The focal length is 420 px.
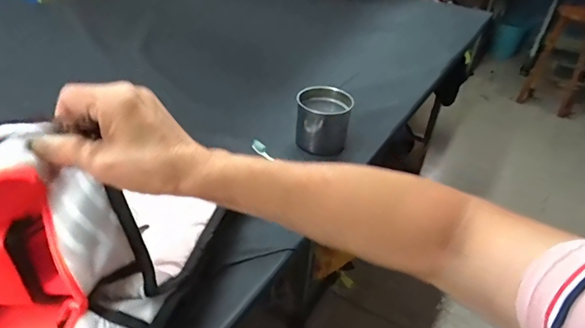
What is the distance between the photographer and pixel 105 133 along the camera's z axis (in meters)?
0.296

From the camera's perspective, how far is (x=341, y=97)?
0.778m

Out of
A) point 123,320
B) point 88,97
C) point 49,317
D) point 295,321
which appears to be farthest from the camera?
point 295,321

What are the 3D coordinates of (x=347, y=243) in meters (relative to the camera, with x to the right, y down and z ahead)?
(0.045, 0.066, 0.340)

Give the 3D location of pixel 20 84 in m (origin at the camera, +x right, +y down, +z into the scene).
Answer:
(-0.532, -0.156, 0.812)

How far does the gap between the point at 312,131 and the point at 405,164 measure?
653 mm

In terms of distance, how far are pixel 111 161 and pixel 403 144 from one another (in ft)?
3.455

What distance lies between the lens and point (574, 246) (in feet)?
0.821

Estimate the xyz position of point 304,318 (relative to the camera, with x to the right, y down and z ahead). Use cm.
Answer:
(2.9, 38.4, 102.9)

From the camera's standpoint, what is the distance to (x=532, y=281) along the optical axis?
25.6 centimetres

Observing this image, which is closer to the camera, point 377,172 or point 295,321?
point 377,172

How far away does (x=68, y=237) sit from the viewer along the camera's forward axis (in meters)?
0.306

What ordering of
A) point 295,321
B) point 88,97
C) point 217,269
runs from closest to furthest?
point 88,97
point 217,269
point 295,321

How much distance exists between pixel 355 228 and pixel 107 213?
19.3 centimetres

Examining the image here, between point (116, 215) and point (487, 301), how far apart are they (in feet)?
0.958

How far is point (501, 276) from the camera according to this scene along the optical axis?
1.020ft

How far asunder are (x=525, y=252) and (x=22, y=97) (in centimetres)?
85.5

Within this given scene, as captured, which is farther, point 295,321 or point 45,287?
point 295,321

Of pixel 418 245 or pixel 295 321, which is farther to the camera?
pixel 295 321

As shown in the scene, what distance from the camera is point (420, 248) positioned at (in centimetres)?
33.0

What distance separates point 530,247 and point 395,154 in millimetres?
982

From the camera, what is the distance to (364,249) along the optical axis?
340 mm

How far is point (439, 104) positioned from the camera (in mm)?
1694
